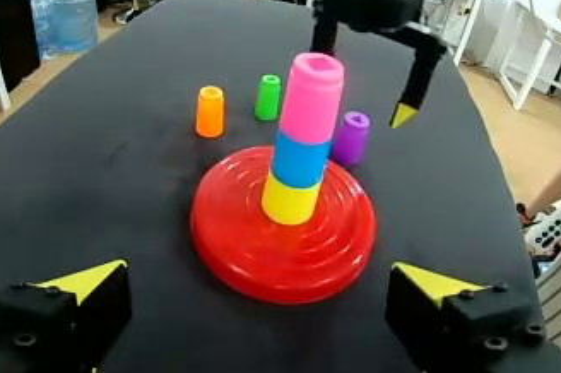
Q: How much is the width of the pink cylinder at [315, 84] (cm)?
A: 3.6 cm
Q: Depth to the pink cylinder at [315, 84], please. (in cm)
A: I'd estimate 22.8 cm.
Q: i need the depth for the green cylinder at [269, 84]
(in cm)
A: The depth is 43.9 cm.
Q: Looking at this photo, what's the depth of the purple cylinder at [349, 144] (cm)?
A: Its depth is about 39.6 cm.
